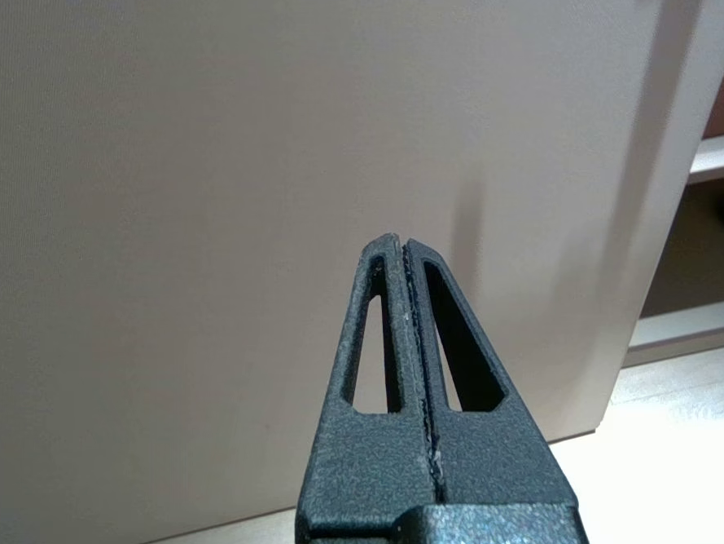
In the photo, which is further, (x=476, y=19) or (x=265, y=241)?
(x=265, y=241)

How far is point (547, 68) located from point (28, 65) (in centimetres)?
37.5

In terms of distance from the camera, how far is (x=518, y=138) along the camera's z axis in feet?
1.506

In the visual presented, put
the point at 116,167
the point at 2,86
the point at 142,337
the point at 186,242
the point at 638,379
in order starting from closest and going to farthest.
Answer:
the point at 2,86, the point at 116,167, the point at 186,242, the point at 142,337, the point at 638,379

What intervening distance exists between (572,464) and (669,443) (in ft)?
0.531

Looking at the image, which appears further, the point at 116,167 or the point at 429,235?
the point at 429,235

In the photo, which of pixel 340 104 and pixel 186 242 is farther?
pixel 186 242

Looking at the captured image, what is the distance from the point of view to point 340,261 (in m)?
0.515

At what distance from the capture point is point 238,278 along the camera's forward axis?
0.504 m

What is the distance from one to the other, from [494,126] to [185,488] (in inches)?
25.38

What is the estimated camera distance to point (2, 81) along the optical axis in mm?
349

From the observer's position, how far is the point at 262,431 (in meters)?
0.689

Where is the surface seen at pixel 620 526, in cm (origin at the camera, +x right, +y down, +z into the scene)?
(37.5, 36.8, 76.9)

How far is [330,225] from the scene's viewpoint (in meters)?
0.483

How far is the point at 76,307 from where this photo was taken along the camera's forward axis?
490mm

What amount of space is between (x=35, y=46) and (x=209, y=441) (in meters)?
0.499

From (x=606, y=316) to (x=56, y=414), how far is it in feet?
2.171

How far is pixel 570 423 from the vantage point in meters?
0.848

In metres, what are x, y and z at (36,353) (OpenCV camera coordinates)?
(-0.325, 0.081, 0.521)

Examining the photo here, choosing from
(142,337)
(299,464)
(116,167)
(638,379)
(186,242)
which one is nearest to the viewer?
(116,167)

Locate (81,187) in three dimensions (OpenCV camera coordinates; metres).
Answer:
(-0.220, -0.066, 0.410)

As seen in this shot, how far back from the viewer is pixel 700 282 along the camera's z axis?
3.223ft

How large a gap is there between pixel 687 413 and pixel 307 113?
0.825 metres
